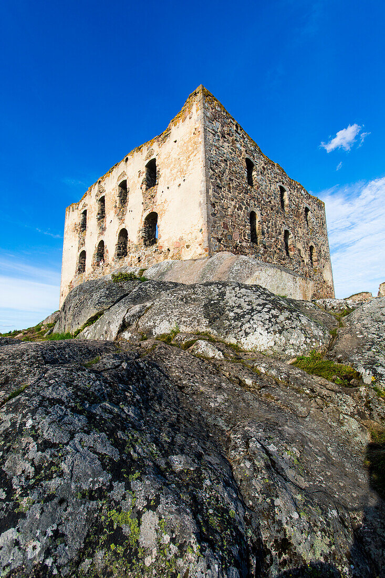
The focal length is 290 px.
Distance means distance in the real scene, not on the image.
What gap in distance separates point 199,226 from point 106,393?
27.0ft

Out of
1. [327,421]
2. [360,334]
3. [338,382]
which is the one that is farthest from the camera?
[360,334]

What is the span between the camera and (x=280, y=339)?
13.3 feet

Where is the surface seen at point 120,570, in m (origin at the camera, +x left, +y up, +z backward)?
(0.34, -1.34, -1.40)

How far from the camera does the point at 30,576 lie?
4.23ft

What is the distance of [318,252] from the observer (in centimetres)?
1794

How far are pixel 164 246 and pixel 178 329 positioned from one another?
283 inches

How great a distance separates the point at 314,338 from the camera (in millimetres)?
4145

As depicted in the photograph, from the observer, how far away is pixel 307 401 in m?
3.05

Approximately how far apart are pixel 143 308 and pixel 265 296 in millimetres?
2282

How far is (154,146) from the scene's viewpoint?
12.8 metres

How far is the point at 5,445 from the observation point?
68.0 inches

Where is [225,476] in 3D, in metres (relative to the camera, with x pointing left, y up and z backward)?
(-0.22, -1.24, -1.94)

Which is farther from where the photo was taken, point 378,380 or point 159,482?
point 378,380

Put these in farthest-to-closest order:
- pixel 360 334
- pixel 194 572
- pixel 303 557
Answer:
1. pixel 360 334
2. pixel 303 557
3. pixel 194 572

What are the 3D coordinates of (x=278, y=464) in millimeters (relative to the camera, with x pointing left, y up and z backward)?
(-622, -1275, -2131)

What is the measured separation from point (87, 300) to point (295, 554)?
6.26m

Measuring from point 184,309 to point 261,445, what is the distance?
291cm

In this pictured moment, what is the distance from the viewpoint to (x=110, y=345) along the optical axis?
405 centimetres

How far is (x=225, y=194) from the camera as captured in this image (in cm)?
1081

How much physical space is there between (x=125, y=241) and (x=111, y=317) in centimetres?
969

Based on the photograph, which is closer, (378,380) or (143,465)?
(143,465)

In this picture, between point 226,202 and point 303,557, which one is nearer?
point 303,557
